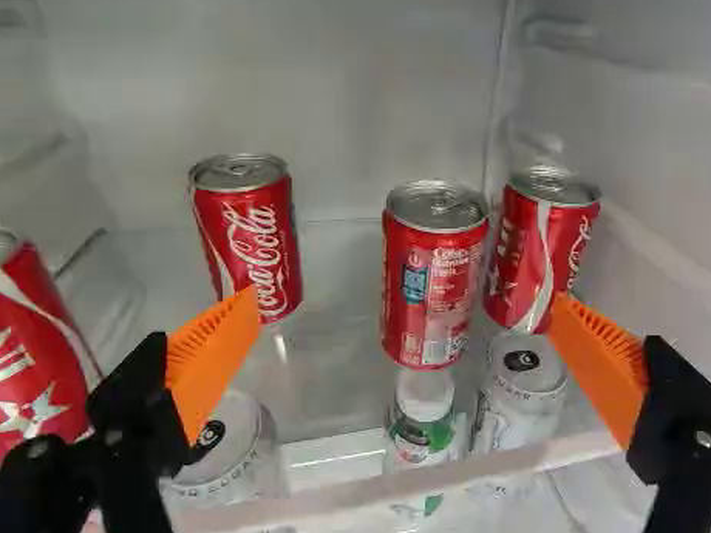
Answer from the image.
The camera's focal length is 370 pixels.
- To place a cup beside the bottle located at (419, 417) on the side away from the partly visible can located at (234, 465), should it go right or left of the bottle located at (419, 417) in the image?
- Right.
- Reading the photo as a north-up map, which of the large can located at (433, 218) or the bottle located at (419, 417) would you reach first when walking in from its southern edge?
- The bottle.
- Which arrow key, left or right, moves a cursor on this image from the partly visible can located at (234, 465) toward the large can located at (433, 218)?
- Right.
